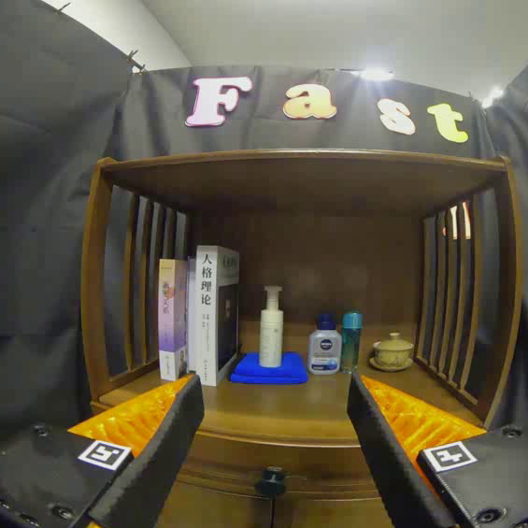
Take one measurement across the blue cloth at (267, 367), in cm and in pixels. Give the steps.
Real size ≈ 12.1 cm
Edges: (235, 367), (304, 367)
Size in pixels = 304 - 235 = 69 px
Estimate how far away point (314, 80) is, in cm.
144.7
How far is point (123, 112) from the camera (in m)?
1.166
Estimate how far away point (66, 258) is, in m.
0.798
